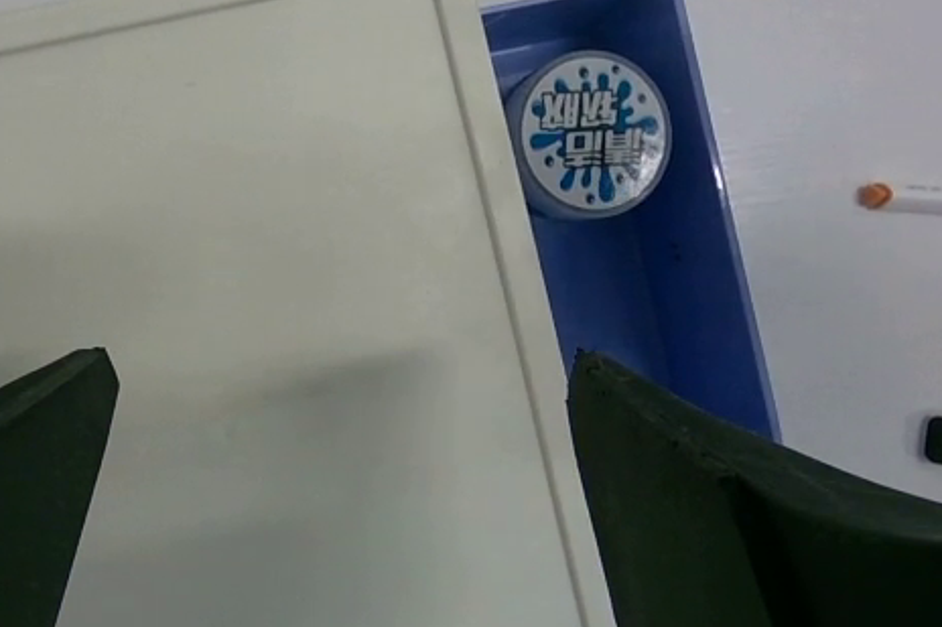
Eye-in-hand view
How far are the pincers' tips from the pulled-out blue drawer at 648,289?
About 27.0 cm.
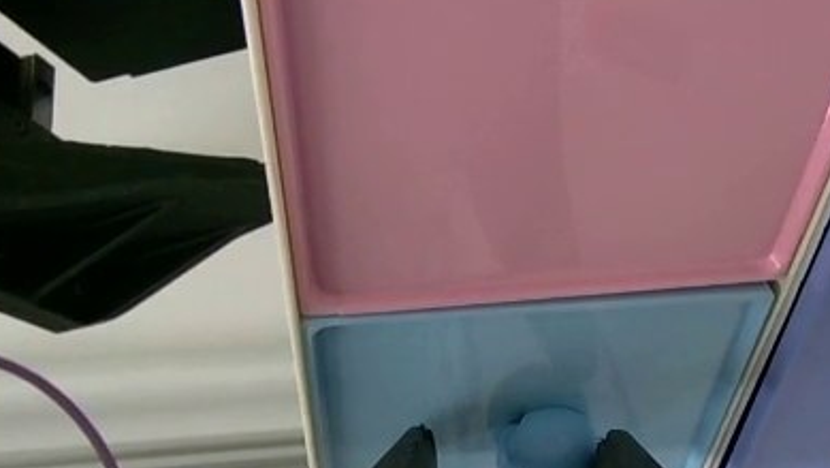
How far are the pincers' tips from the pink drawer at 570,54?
About 7.3 cm.
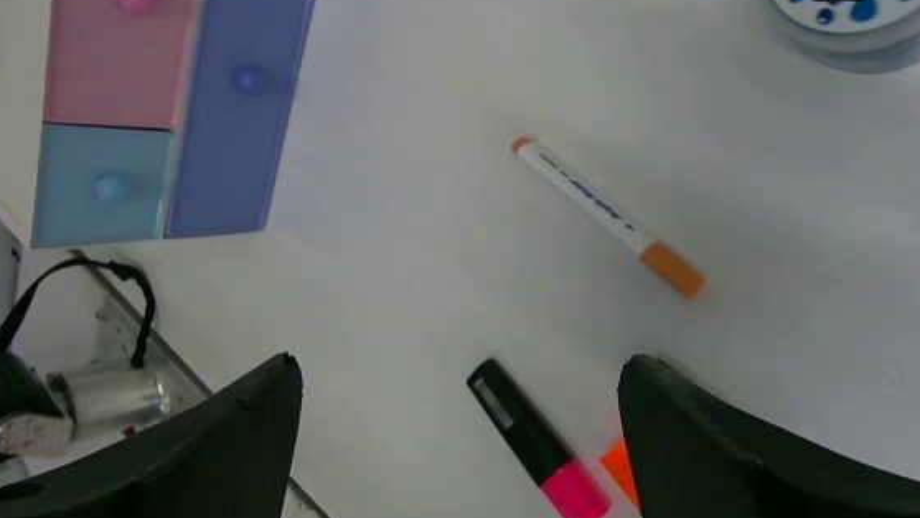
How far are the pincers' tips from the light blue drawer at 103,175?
About 33.0 cm.
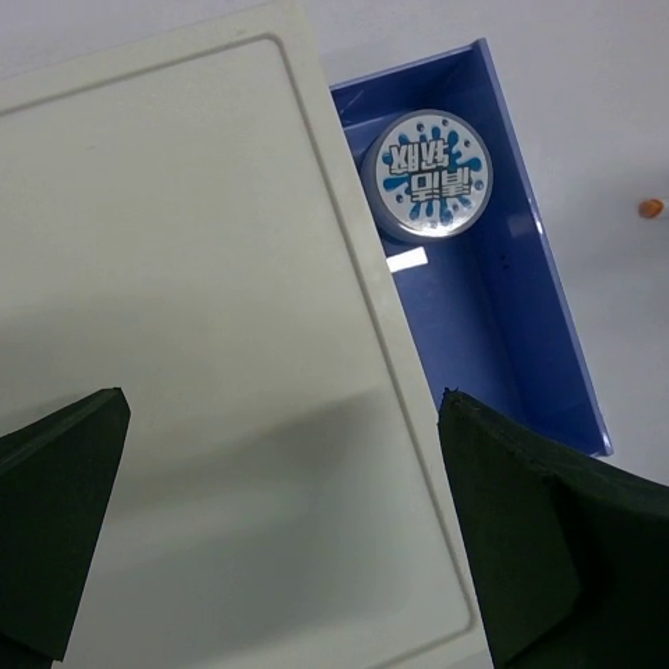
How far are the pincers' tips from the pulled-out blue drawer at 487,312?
About 23.8 cm.
